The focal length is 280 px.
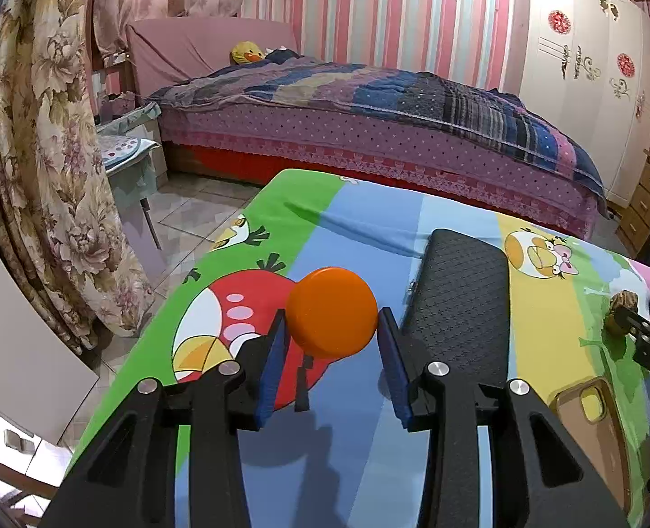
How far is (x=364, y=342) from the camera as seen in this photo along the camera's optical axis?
0.11m

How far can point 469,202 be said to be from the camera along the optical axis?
891 millimetres

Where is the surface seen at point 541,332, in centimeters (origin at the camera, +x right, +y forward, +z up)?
(17.9, 17.6, -6.1)

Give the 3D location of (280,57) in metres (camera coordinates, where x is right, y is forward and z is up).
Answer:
(-0.389, 1.860, 1.736)

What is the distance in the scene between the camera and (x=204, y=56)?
1.37 m

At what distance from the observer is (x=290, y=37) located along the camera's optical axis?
7.172 ft

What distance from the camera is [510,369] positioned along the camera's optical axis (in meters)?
0.16

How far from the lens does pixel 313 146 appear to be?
3.250 feet

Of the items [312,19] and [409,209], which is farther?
[312,19]

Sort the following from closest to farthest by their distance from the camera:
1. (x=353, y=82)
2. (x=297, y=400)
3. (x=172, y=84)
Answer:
(x=297, y=400) < (x=353, y=82) < (x=172, y=84)

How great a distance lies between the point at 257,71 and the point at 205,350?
1769 mm

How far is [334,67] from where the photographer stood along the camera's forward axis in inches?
71.36

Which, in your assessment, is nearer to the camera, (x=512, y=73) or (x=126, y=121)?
(x=126, y=121)

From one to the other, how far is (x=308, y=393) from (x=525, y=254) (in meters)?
0.25

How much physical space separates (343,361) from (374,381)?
24 millimetres

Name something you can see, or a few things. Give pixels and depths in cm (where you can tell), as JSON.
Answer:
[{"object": "orange round lid", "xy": [331, 319], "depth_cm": 10.9}, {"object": "brown phone case", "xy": [599, 430]}, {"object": "cartoon tablecloth", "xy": [369, 241], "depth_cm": 25.0}]

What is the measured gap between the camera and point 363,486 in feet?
0.37

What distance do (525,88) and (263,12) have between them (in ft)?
7.96
